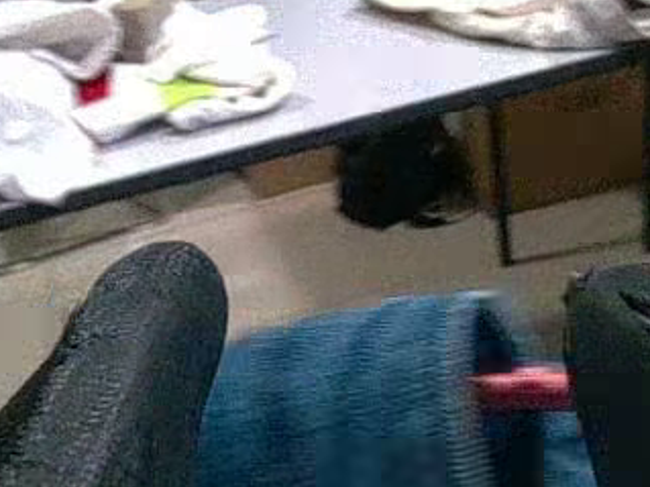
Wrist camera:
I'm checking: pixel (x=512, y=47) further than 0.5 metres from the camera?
yes
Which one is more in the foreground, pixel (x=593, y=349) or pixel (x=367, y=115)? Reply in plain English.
Pretty sure it's pixel (x=593, y=349).
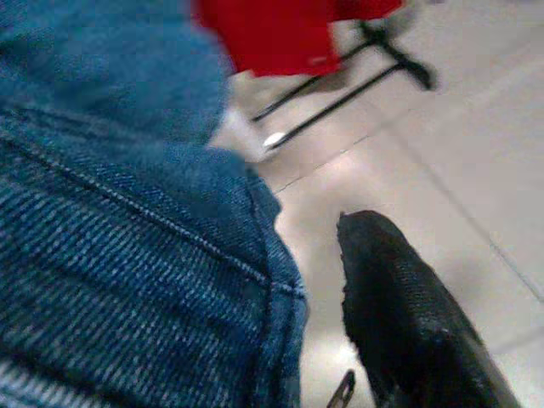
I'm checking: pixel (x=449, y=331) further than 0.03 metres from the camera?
yes
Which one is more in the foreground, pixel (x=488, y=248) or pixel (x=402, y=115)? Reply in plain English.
Pretty sure it's pixel (x=488, y=248).
